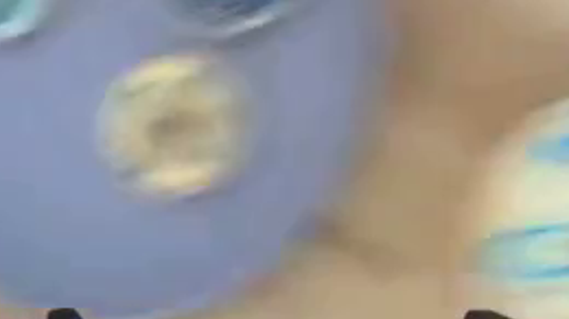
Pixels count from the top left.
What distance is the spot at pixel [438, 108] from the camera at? 23.6 centimetres.
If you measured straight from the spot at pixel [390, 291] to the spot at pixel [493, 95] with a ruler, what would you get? 7.0 centimetres.
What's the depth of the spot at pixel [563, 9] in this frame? 22.8 centimetres.
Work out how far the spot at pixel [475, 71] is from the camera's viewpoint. 23.4 centimetres.
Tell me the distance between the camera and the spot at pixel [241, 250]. 23.0 centimetres.
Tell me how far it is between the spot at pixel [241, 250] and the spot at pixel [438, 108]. 7.8 centimetres.
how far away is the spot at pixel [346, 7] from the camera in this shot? 22.7 centimetres.
